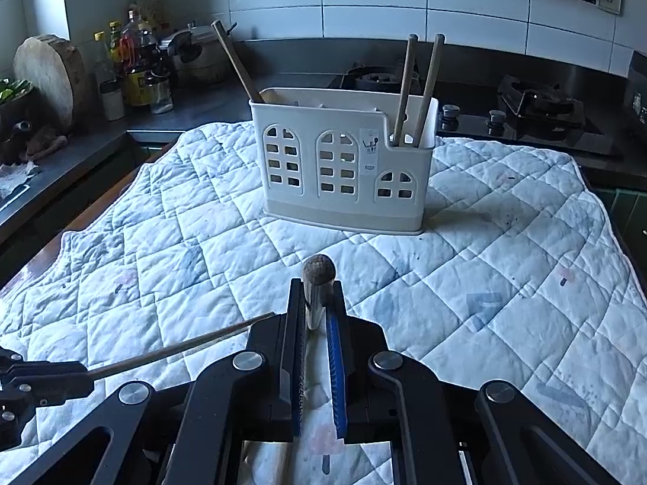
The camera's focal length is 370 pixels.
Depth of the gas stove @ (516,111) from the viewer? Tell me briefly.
30.3 in or so.

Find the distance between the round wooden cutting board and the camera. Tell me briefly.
Somewhere near 27.8 in.

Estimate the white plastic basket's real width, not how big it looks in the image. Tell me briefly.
Looks like 7.4 in.

